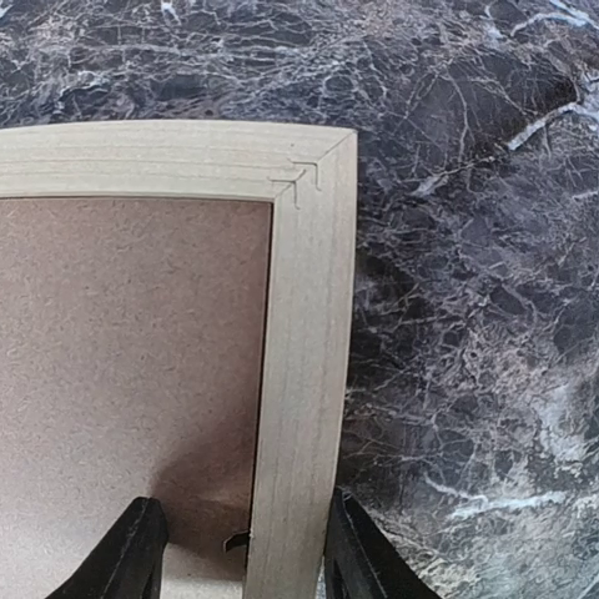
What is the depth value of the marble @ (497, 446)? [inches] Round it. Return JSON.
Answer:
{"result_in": 4}
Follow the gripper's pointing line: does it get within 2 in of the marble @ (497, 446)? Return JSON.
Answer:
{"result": false}
